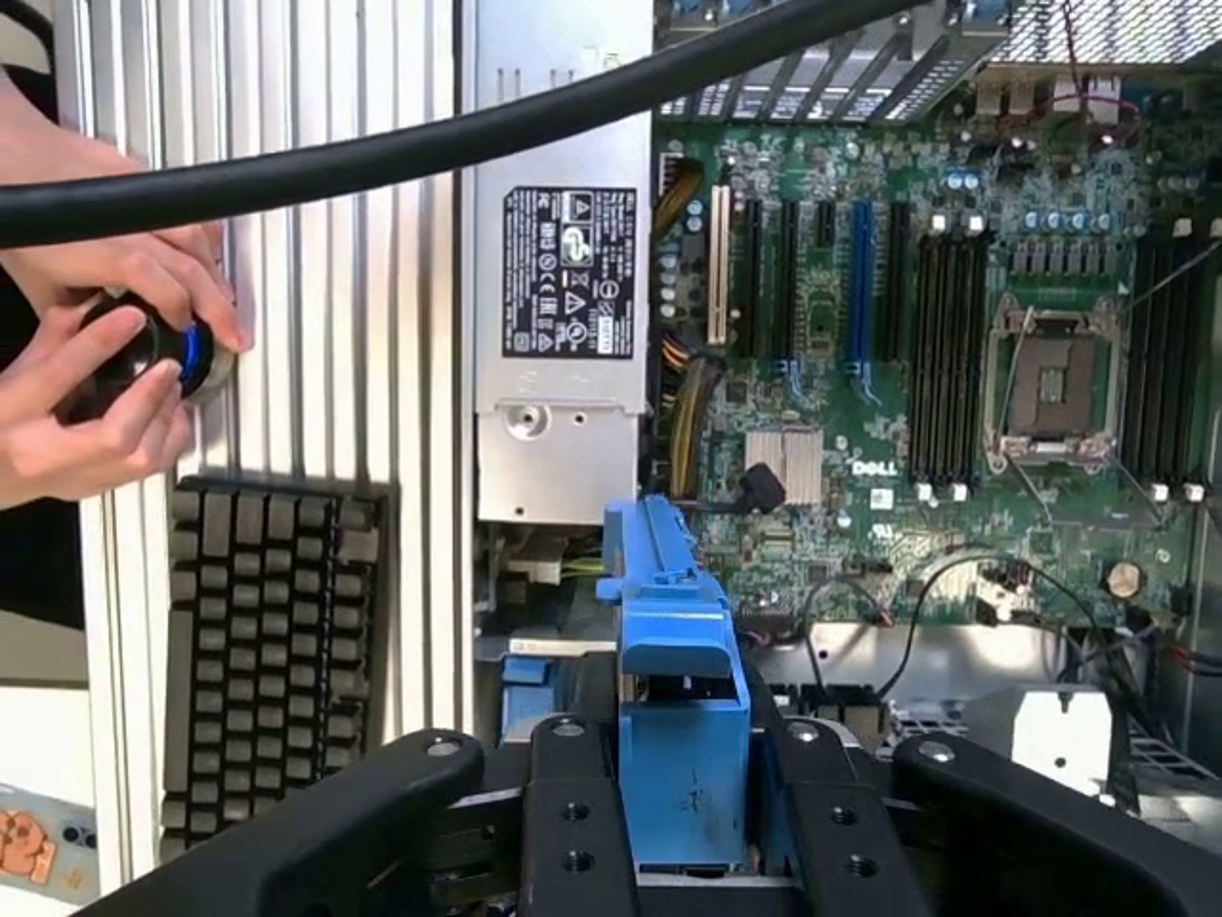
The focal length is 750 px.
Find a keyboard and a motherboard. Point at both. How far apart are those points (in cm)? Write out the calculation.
Keyboard: pixel (268, 650), depth ≈ 44.5 cm
Motherboard: pixel (955, 383), depth ≈ 43.7 cm
Difference across the image ≈ 43.5 cm
Depth difference = 44.5 - 43.7 = 0.8 cm
Distance = √(difference across the image² + depth difference²) = √(43.5² + 0.8²) = 43.5 cm
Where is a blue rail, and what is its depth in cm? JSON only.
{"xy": [676, 660], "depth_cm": 11.7}
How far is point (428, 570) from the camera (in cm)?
46.9
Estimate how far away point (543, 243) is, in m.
0.288
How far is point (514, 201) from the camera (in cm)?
28.6
